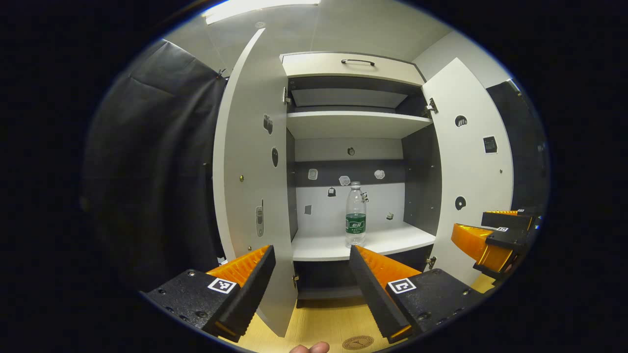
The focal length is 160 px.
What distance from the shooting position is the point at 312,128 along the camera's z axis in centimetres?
51.9

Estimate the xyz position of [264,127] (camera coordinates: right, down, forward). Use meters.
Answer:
(-0.080, -0.094, 0.235)

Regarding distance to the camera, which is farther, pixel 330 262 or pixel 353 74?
pixel 330 262

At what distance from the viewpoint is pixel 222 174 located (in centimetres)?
12.7

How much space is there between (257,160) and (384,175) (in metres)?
0.590

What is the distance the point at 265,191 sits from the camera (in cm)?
23.3

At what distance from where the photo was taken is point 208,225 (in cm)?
60.8

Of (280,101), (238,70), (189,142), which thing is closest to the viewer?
(238,70)

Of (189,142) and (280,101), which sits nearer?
(280,101)

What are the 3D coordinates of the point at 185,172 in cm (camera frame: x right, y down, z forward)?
(-56.2, -3.2, 52.1)

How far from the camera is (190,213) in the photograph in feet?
1.738

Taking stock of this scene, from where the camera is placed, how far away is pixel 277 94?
0.309m

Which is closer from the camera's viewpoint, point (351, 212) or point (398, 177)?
point (351, 212)

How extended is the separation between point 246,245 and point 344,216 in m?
0.550

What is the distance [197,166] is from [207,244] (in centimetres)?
43.4

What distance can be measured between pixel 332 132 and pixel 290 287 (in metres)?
0.596

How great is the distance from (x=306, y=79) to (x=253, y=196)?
45.9 centimetres

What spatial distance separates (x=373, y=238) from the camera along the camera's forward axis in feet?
1.626

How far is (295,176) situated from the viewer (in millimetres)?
649

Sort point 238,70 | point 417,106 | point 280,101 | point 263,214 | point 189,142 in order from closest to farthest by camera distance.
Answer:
point 238,70
point 263,214
point 280,101
point 417,106
point 189,142

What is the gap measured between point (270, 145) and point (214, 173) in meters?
0.155

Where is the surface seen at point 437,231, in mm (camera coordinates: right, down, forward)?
(400, 194, 361)

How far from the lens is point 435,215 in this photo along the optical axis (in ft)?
1.298
